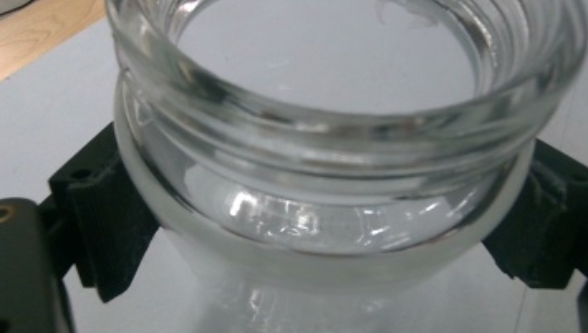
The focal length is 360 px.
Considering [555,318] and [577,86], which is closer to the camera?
[555,318]

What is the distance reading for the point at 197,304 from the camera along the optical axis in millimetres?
143

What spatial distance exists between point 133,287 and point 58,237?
88mm

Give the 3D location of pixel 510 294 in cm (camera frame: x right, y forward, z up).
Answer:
(8.9, 14.8, -5.2)

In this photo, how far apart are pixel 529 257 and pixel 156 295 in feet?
0.43

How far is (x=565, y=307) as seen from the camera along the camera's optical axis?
0.477ft

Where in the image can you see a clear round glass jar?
(332, 131)

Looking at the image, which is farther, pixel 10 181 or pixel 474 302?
pixel 10 181

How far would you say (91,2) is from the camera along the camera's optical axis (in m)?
0.30

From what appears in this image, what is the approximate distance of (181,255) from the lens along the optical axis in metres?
0.15

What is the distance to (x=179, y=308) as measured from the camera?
0.467 ft

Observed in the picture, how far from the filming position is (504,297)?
0.15 meters

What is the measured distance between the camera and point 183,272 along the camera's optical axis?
15.1cm

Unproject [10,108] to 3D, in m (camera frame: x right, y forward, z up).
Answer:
(-0.163, 0.201, 0.033)

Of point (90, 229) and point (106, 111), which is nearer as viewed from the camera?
point (90, 229)

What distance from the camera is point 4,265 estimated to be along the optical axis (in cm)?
5.6

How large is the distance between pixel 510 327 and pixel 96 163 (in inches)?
6.13

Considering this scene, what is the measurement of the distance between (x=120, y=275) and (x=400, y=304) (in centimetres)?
10.9
